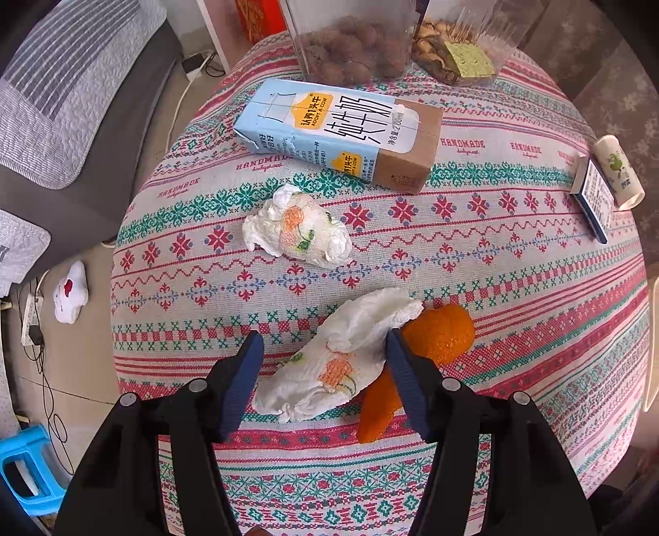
Operator: Find a patterned tablecloth and give the pixel. Return JSON.
Robot: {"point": [514, 288]}
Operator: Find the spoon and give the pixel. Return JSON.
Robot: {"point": null}
Operator: Has the milk carton at [341, 132] got more than 86 mm of space between it and the camera? Return JSON.
Robot: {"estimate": true}
Operator: Give me the depth of the spot at pixel [528, 200]. In millimetres, please. Return JSON.
Robot: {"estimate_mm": 142}
